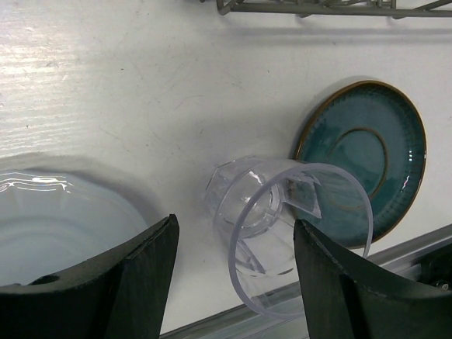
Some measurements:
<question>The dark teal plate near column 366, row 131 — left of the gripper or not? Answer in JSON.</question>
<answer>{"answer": false}</answer>
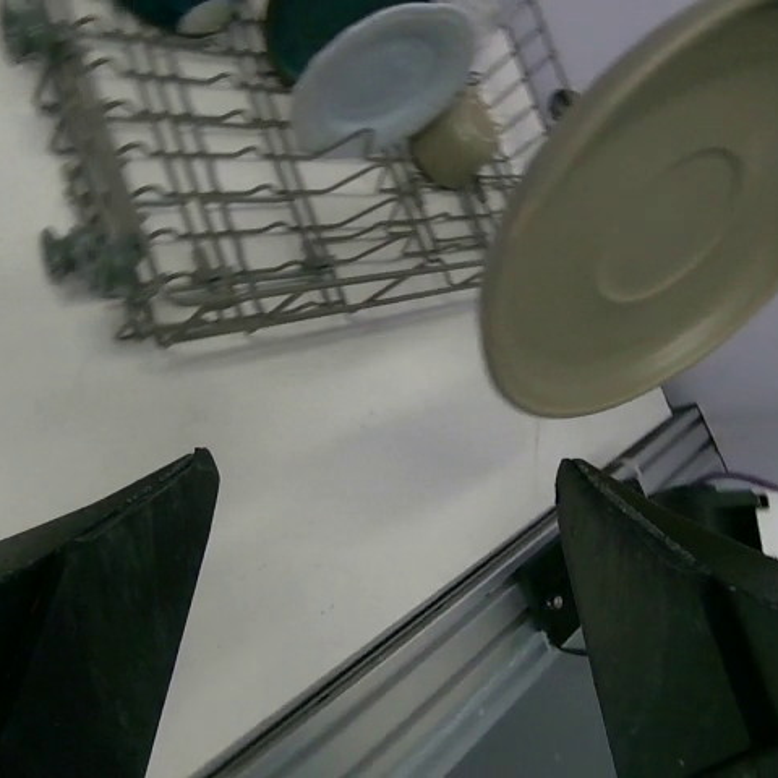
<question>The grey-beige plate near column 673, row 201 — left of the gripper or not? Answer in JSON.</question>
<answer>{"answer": false}</answer>
